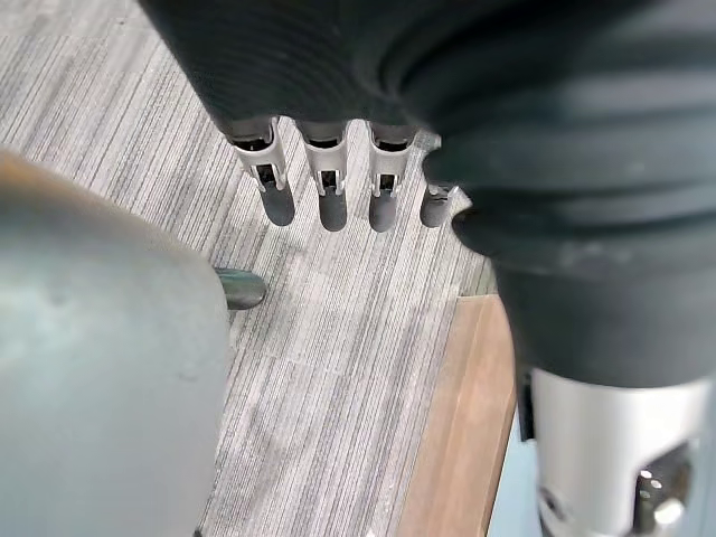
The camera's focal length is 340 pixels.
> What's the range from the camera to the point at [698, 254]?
1.7 inches
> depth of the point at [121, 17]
21.1 inches
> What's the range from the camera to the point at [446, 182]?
2.5 inches
